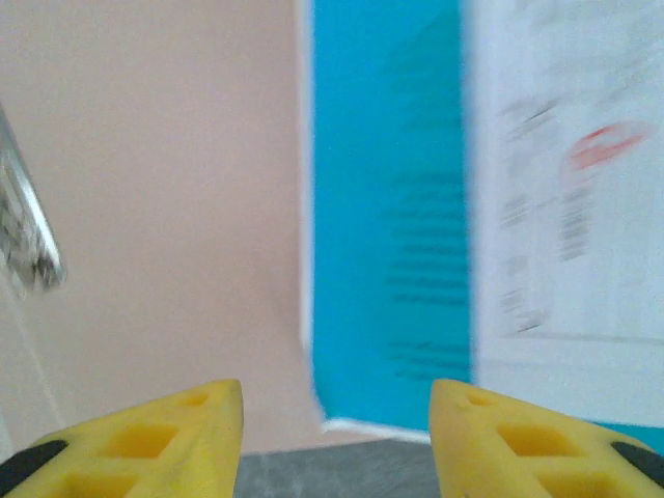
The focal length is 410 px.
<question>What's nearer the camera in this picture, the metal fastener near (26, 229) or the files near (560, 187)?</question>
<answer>The files is nearer the lens.</answer>
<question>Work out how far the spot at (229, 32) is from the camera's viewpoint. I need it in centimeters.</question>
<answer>Its depth is about 15.8 cm.</answer>
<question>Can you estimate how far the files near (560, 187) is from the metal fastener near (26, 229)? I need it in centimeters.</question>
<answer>Just about 25.6 cm.</answer>
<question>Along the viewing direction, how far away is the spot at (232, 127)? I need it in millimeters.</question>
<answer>About 166 mm.</answer>
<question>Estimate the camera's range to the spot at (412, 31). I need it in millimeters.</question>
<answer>About 137 mm from the camera.</answer>
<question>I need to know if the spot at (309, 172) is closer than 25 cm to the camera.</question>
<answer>Yes</answer>
